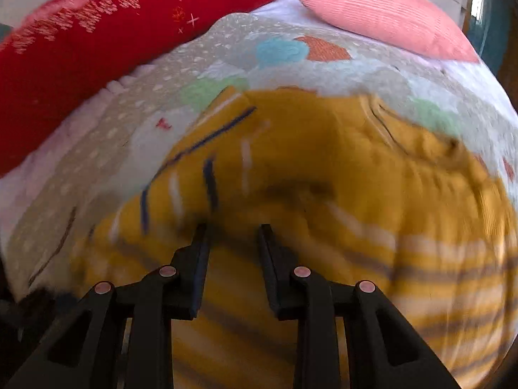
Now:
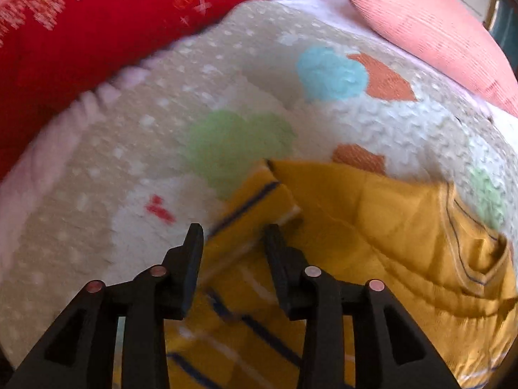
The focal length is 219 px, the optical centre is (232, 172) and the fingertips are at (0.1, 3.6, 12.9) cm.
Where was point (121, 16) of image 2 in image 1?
[138, 28]
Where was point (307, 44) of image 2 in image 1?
[265, 37]
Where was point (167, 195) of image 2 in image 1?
[170, 117]
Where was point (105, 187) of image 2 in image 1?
[128, 121]
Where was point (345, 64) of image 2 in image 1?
[291, 44]
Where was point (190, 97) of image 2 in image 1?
[185, 73]
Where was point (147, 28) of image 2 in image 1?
[155, 36]
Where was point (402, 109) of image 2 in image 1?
[338, 65]
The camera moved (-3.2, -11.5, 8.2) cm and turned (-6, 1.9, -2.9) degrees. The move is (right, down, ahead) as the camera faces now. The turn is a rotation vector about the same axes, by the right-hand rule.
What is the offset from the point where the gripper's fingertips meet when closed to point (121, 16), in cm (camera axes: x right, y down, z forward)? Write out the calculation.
Same point in image 1: (138, 28)
Lens distortion: too large to triangulate
Depth ~ 18.3 cm
Right of the camera ~ -13.1 cm
Down from the camera ~ -18.4 cm
From the fingertips = (right, down, depth) - fingertips = (-13.1, -18.4, 18.3) - (0.1, 3.6, 12.9) = (-13.2, -22.0, 5.4) cm
Is that point where the fingertips would close? no
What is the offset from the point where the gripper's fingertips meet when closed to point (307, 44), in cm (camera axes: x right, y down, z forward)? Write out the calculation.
Same point in image 1: (265, 37)
Lens distortion: too large to triangulate
Depth ~ 23.8 cm
Right of the camera ~ 9.8 cm
Down from the camera ~ -16.7 cm
From the fingertips = (right, down, depth) - fingertips = (9.8, -16.7, 23.8) - (0.1, 3.6, 12.9) = (9.7, -20.3, 10.9) cm
Is that point where the fingertips would close? no
